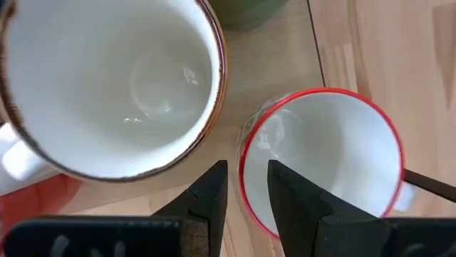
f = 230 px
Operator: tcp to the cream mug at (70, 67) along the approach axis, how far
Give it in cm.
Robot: Looks like 2.5 centimetres.
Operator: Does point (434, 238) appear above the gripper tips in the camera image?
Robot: No.
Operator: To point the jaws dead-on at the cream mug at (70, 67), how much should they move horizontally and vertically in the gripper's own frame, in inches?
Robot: It's 3.6 inches left and 1.8 inches up.
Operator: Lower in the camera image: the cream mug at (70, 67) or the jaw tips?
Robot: In the camera image, the jaw tips appear lower than the cream mug at (70, 67).
